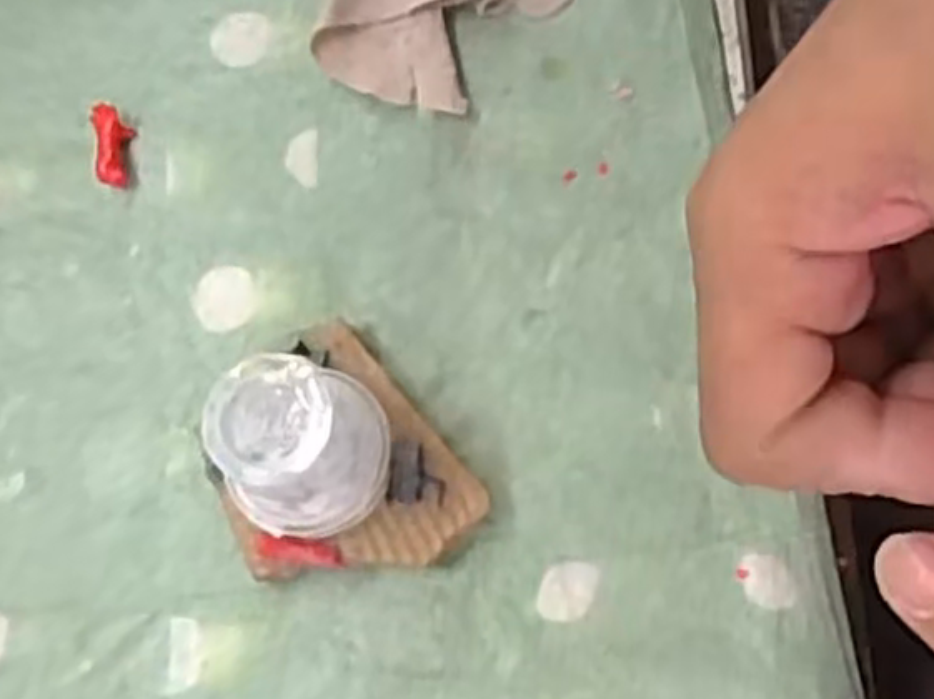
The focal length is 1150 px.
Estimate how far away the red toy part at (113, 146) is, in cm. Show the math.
Endpoints: (109, 103), (116, 190)
Actual span ≈ 2.4 cm
Span in pixels = √((116 − 109)² + (190 − 103)²) = 87 px
Depth = focal length × actual span ÷ span in pixels = 1150 × 2.4 ÷ 87 = 31.7 cm
